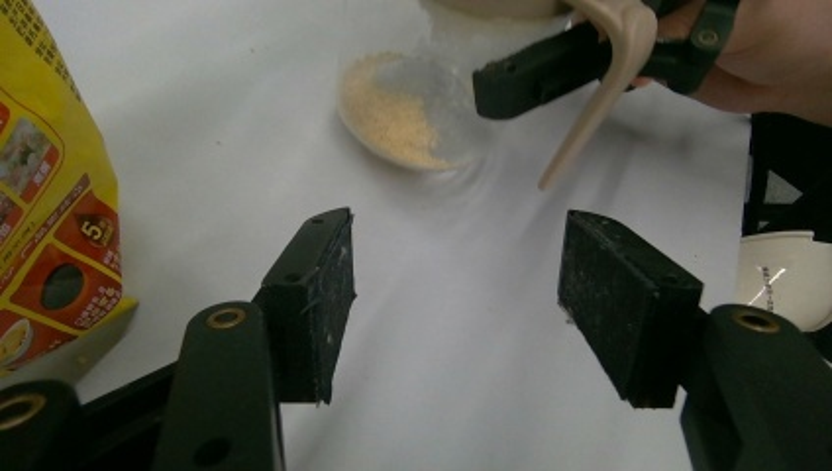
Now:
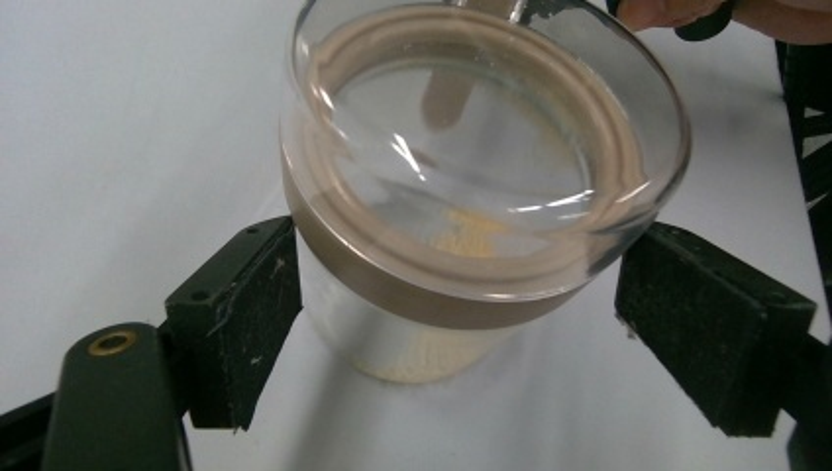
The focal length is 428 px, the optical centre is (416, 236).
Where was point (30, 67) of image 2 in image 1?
out of view
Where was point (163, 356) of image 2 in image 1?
on the gripper
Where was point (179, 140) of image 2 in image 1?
out of view
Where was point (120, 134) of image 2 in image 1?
out of view
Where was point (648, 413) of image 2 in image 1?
hidden
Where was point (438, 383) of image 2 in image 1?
[450, 148]
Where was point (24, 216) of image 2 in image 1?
out of view
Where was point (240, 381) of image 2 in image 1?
on the gripper
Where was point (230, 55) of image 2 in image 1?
out of view
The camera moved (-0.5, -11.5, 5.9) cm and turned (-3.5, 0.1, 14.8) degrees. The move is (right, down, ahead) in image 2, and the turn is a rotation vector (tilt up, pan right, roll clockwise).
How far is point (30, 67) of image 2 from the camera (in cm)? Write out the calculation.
Same point in image 1: out of view, so can't triangulate
Depth ≈ 18.9 cm
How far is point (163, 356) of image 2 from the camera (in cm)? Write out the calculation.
Same point in image 1: it moves with the camera, so can't triangulate
Depth ≈ 6.2 cm
